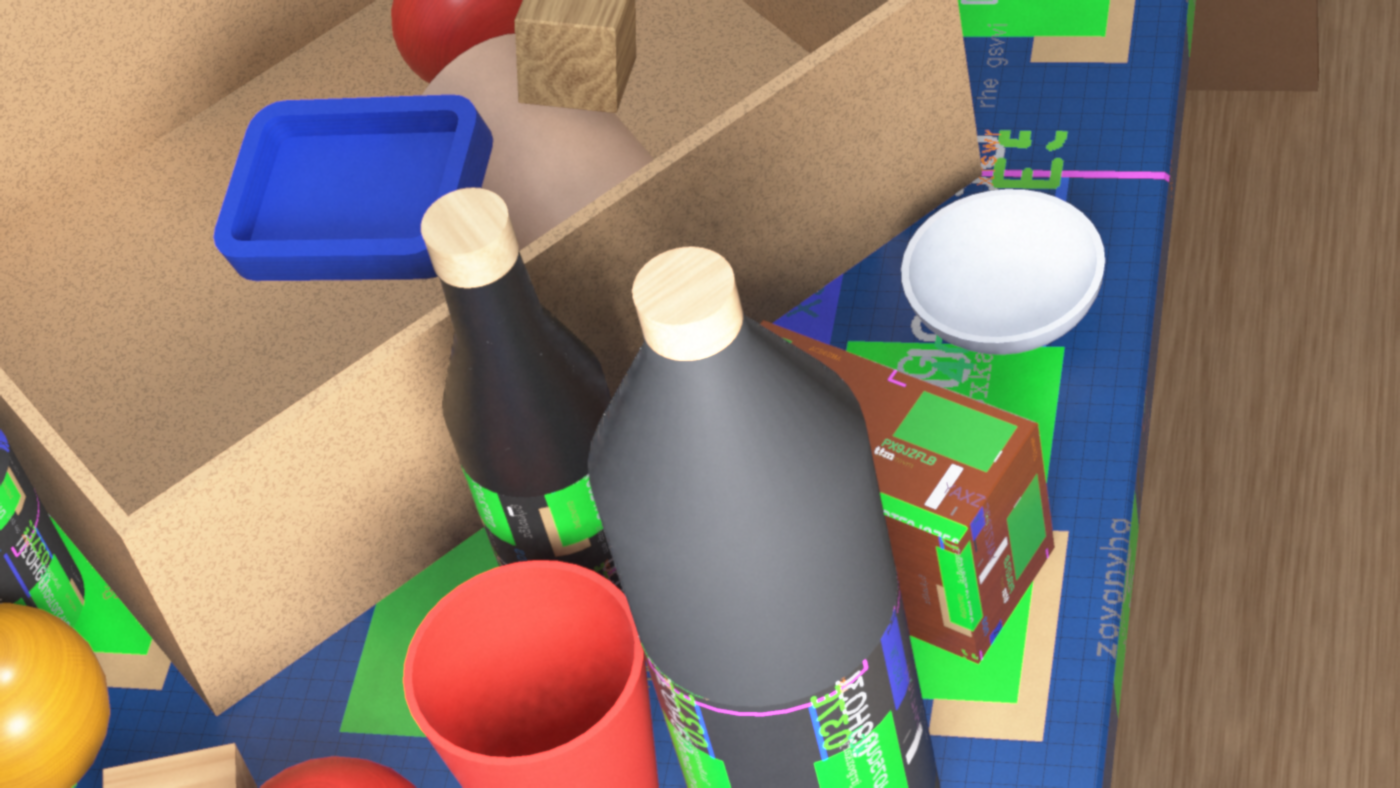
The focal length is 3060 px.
In this photo, of the bowl at pixel (1003, 271) and the bottle at pixel (755, 549), the more distant one is the bowl.
Of the block at pixel (575, 52) and the surface at (832, 407), the more distant from the viewpoint is the block at pixel (575, 52).
Depth-wise, of the surface at (1229, 255) and the surface at (329, 262), the nearer is the surface at (329, 262).
The actual distance between the block at pixel (575, 52) and the bowl at pixel (1003, 271) is close to 0.20 m.
The 3D distance between the bottle at pixel (755, 549) and the surface at (448, 75) comes to 0.42 m.
The direct distance between the surface at (1229, 255) and the surface at (902, 46) works out to 1.11 m.
